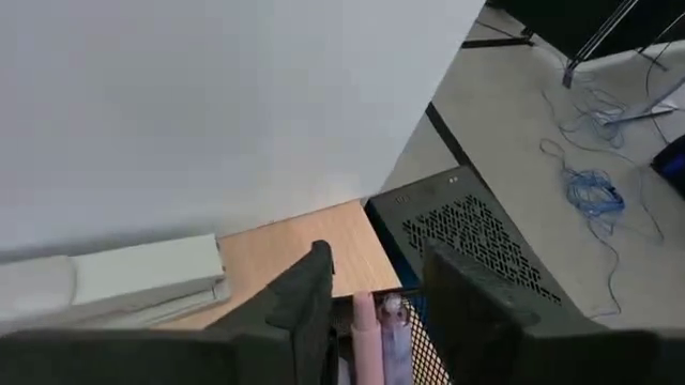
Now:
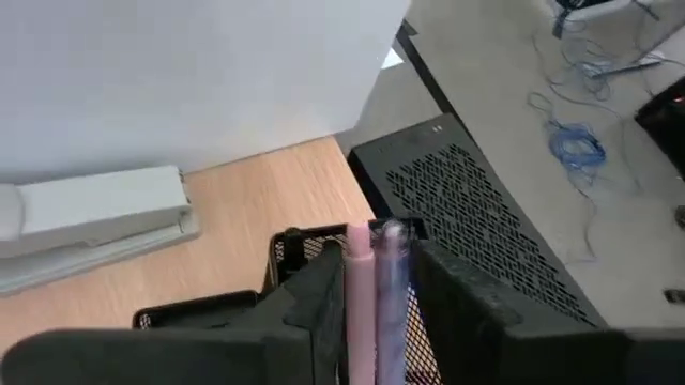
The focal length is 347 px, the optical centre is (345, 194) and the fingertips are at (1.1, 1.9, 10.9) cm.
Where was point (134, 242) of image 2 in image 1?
[168, 308]
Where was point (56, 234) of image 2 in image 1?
[100, 304]
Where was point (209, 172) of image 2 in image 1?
[241, 237]
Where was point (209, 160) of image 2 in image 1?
[242, 226]
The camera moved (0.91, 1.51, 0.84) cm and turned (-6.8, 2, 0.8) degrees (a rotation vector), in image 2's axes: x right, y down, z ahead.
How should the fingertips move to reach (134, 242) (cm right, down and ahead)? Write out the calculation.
Same point in image 1: (168, 308)
Lens distortion: small
Corrected for the turn = (168, 308) rotated by (6.8, -2, -0.8) degrees = (160, 268)
Disparity in x = 160 - 134 = 26 px
Pixels from centre = 160 - 345 = -185 px
Depth = (focal length * move right - pixels from centre * move ahead) / disparity = (347 * 0.91 - (-185) * 0.84) / 26 = (315.77 - (-155.4)) / 26 = 471.17 / 26 = 18.1 cm
Right of the camera = (x - centre x) * depth / focal length = (134 - 345) * 18.1 / 347 = -11.0 cm
Down from the camera = (y - centre y) * depth / focal length = (242 - 194) * 18.1 / 347 = 2.5 cm
From the fingertips = (right, down, depth) - fingertips = (-11.0, 2.5, 18.1) - (1.1, 1.9, 10.9) = (-12.1, 0.6, 7.2) cm
Between the fingers? no
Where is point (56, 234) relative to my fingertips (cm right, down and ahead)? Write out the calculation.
Same point in image 1: (100, 304)
Lens distortion: small
Corrected for the turn = (100, 304) rotated by (6.8, -2, -0.8) degrees = (91, 266)
Disparity in x = 91 - 56 = 35 px
Pixels from centre = 91 - 345 = -254 px
Depth = (focal length * move right - pixels from centre * move ahead) / disparity = (347 * 0.91 - (-254) * 0.84) / 35 = (315.77 - (-213.36)) / 35 = 529.13 / 35 = 15.1 cm
Right of the camera = (x - centre x) * depth / focal length = (56 - 345) * 15.1 / 347 = -12.6 cm
Down from the camera = (y - centre y) * depth / focal length = (234 - 194) * 15.1 / 347 = 1.7 cm
From the fingertips = (right, down, depth) - fingertips = (-12.6, 1.7, 15.1) - (1.1, 1.9, 10.9) = (-13.7, -0.2, 4.2) cm
Between the fingers? no
